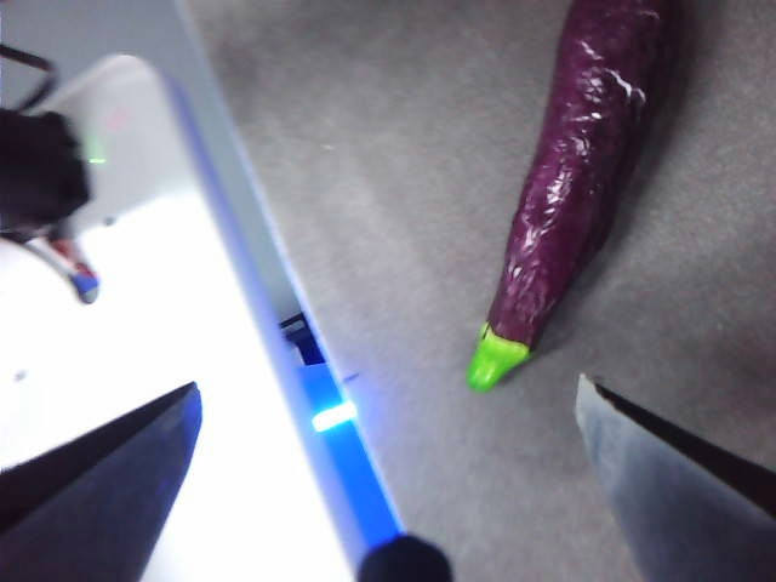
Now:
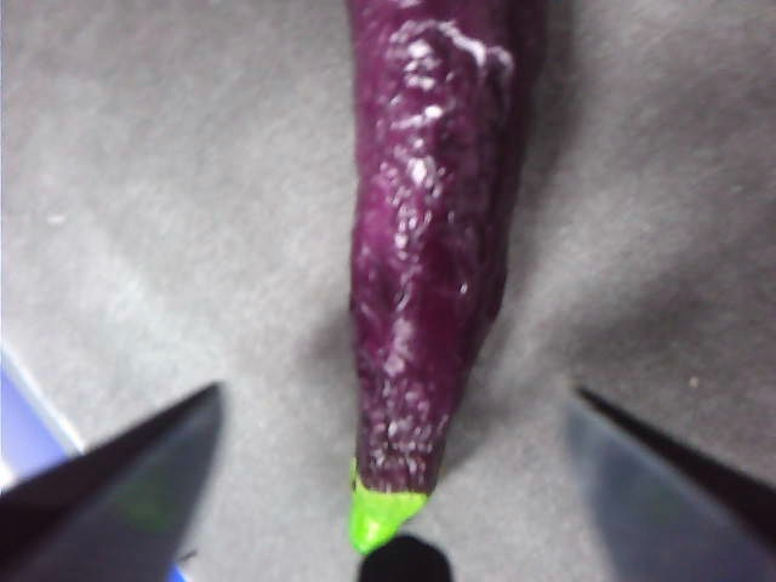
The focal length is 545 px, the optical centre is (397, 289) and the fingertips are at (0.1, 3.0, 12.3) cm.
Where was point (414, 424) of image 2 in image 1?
[533, 300]
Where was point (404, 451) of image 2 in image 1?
[523, 314]
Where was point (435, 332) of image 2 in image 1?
[563, 242]
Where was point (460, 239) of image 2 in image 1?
[592, 190]
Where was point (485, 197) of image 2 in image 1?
[610, 170]
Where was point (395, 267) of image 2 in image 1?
[550, 199]
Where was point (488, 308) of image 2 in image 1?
[595, 240]
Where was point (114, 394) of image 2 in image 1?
[332, 262]
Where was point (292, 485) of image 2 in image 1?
[433, 343]
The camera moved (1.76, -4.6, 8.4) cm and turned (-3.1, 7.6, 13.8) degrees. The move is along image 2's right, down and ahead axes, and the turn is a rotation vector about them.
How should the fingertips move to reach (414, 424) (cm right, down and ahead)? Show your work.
In image 1: (533, 300)
Lens distortion: small
Corrected for the turn = (533, 300) rotated by (3.1, -7.6, -13.8) degrees = (454, 247)
Shift in y = 247 − 424 = -177 px
Pixels from centre = 247 − 289 = -42 px
Depth = (focal length × move down − pixels from centre × move ahead) / shift = (545 × (-4.6) − (-42) × 8.4) / (-177) = (-2507 − (-352.8)) / (-177) = -2154.2 / (-177) = 12.2 cm
Right of the camera = (x − centre x) × depth / focal length = (414 − 397) × 12.2 / 545 = 0.4 cm
Down from the camera = (y − centre y) × depth / focal length = (424 − 289) × 12.2 / 545 = 3.0 cm
Offset = (right, down, depth) − fingertips = (0.4, 3.0, 12.2) − (0.1, 3.0, 12.3) = (0.3, 0.0, -0.1) cm
Would closing now pinch that exact spot? yes
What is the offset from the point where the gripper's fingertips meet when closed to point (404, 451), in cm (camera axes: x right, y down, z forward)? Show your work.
In image 1: (523, 314)
Lens distortion: small
Corrected for the turn = (523, 314) rotated by (3.1, -7.6, -13.8) degrees = (448, 263)
Shift in y = 263 − 451 = -188 px
Pixels from centre = 263 − 289 = -26 px
Depth = (focal length × move down − pixels from centre × move ahead) / shift = (545 × (-4.6) − (-26) × 8.4) / (-188) = (-2507 − (-218.4)) / (-188) = -2288.6 / (-188) = 12.2 cm
Right of the camera = (x − centre x) × depth / focal length = (404 − 397) × 12.2 / 545 = 0.2 cm
Down from the camera = (y − centre y) × depth / focal length = (451 − 289) × 12.2 / 545 = 3.6 cm
Offset = (right, down, depth) − fingertips = (0.2, 3.6, 12.2) − (0.1, 3.0, 12.3) = (0.1, 0.6, -0.1) cm
Would closing now pinch that exact spot? yes
